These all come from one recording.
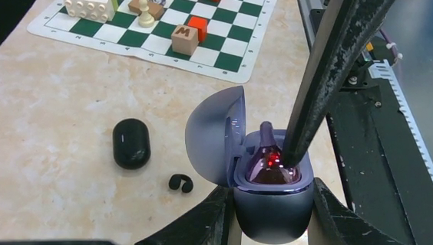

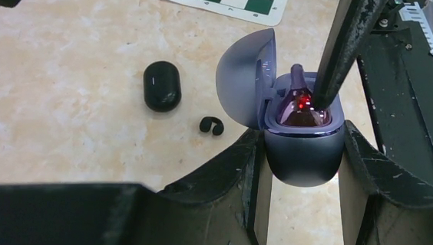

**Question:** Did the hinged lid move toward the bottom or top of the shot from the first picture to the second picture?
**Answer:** top

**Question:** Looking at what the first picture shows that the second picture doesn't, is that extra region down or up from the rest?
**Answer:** up

